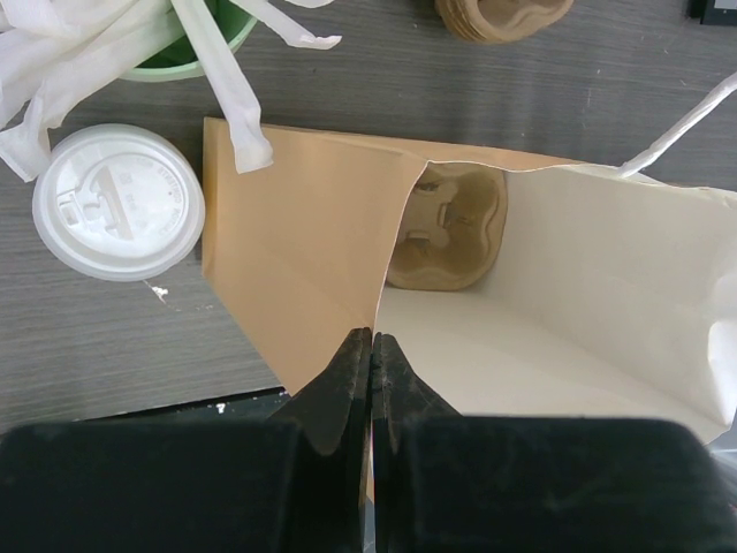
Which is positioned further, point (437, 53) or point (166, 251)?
point (437, 53)

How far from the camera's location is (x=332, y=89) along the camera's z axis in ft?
1.242

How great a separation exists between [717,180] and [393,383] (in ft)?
2.287

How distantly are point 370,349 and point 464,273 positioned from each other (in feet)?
0.965

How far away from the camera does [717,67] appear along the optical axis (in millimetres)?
551

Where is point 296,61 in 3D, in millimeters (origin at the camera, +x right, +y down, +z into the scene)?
(-52, -155, 361)

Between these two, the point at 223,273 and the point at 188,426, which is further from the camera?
the point at 223,273

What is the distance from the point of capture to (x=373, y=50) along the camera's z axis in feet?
1.253

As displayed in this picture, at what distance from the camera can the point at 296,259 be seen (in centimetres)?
19.8

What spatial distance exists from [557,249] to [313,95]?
212 millimetres

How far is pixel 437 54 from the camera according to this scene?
0.404 metres

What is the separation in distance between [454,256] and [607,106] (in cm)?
25.3

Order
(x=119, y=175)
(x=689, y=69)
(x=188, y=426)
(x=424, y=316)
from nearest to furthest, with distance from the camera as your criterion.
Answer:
(x=188, y=426)
(x=119, y=175)
(x=424, y=316)
(x=689, y=69)

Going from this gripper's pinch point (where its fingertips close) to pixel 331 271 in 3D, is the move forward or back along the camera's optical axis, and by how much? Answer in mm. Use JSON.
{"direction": "forward", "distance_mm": 22}

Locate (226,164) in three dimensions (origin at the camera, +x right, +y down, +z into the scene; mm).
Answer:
(-83, -66, 293)

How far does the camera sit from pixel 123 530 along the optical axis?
0.097 ft

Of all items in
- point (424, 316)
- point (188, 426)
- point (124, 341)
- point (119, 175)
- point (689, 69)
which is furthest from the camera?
point (689, 69)

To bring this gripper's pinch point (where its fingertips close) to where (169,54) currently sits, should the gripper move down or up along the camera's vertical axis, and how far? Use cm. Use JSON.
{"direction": "up", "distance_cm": 11.4}

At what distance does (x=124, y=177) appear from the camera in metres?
0.302

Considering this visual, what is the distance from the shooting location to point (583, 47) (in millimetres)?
464

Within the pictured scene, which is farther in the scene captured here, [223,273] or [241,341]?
[241,341]

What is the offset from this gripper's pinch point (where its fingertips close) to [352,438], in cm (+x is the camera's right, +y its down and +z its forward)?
(-0.3, 0.5, -7.6)

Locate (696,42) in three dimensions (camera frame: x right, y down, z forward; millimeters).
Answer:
(351, -251, 522)

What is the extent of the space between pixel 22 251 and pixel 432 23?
1.117 ft

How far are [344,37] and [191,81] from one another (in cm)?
11.6

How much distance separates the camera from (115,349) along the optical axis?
0.374 meters

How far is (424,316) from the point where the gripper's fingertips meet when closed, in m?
0.203
